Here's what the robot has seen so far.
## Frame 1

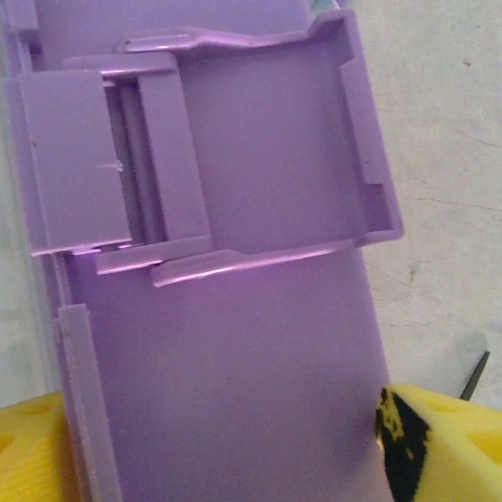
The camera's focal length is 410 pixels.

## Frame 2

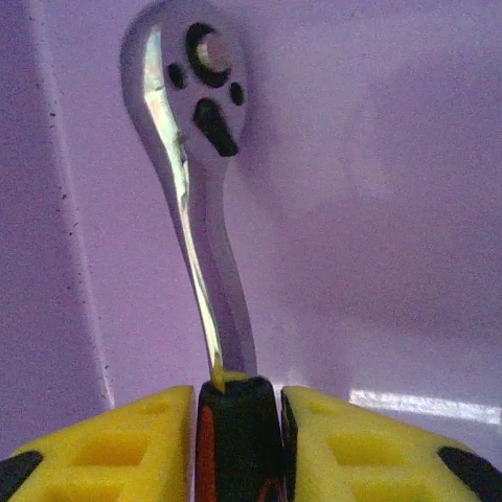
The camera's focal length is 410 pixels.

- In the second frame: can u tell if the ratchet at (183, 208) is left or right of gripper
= left
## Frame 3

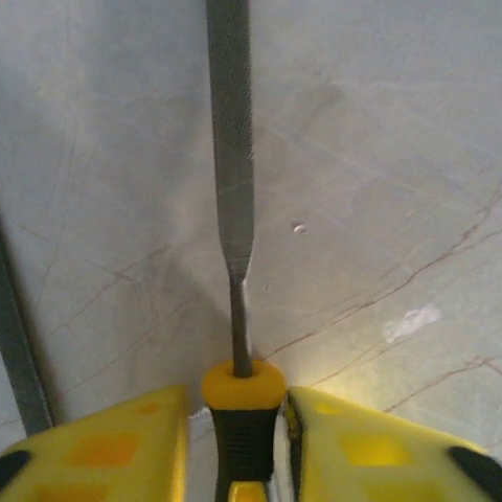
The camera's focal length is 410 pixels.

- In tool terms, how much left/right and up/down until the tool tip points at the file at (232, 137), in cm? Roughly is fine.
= left by 0; up by 6
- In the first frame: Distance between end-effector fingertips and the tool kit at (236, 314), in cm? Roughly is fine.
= 2
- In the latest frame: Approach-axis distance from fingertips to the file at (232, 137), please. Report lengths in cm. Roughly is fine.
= 1
